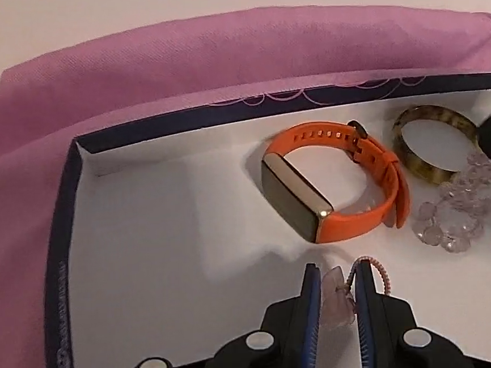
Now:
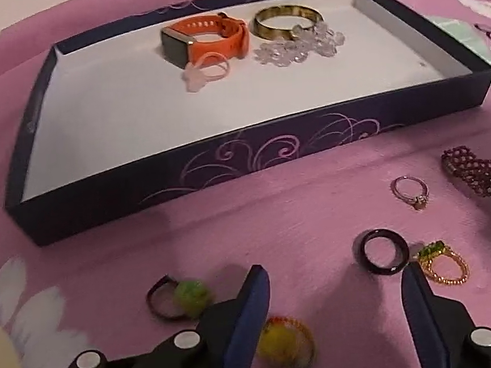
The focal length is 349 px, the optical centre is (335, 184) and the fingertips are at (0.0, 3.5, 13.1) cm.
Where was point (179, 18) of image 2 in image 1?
[284, 117]
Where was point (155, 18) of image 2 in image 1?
[244, 112]
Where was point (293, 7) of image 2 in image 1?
[444, 110]
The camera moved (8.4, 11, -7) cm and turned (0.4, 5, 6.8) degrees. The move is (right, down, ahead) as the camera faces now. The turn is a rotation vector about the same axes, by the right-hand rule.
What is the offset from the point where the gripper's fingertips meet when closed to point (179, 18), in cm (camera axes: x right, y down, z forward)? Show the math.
In image 1: (284, 117)
Lens distortion: too large to triangulate
Depth ≈ 25.1 cm
Right of the camera ≈ -13.3 cm
Down from the camera ≈ -14.2 cm
From the fingertips = (right, down, depth) - fingertips = (-13.3, -14.2, 25.1) - (0.0, 3.5, 13.1) = (-13.3, -17.7, 12.0) cm
Would the fingertips close on that exact spot? no
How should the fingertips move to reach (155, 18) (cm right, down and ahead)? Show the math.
In image 1: (244, 112)
Lens distortion: too large to triangulate
Depth ≈ 24.1 cm
Right of the camera ≈ -15.1 cm
Down from the camera ≈ -13.9 cm
From the fingertips = (right, down, depth) - fingertips = (-15.1, -13.9, 24.1) - (0.0, 3.5, 13.1) = (-15.1, -17.4, 11.0) cm
Would the fingertips close on that exact spot? no
